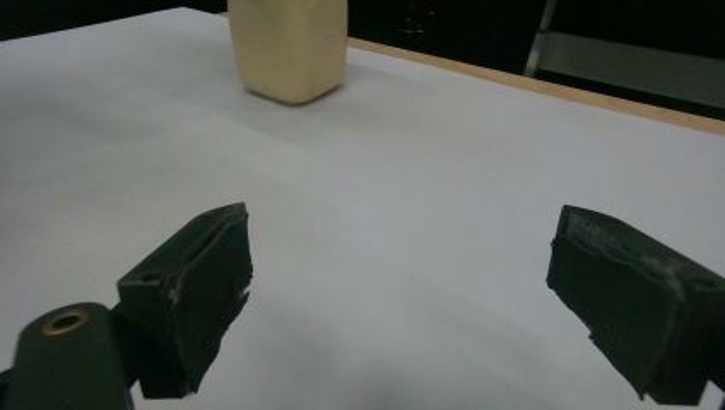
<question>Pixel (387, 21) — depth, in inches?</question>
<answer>Approximately 59.6 inches</answer>
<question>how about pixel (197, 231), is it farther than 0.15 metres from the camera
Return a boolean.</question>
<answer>False</answer>
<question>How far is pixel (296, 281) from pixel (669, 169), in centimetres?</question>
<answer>Approximately 28.0 centimetres</answer>
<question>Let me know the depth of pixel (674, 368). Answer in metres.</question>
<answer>Approximately 0.063 metres</answer>
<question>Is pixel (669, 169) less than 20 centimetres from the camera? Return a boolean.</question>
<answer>False</answer>
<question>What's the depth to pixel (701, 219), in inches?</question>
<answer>Approximately 9.0 inches</answer>
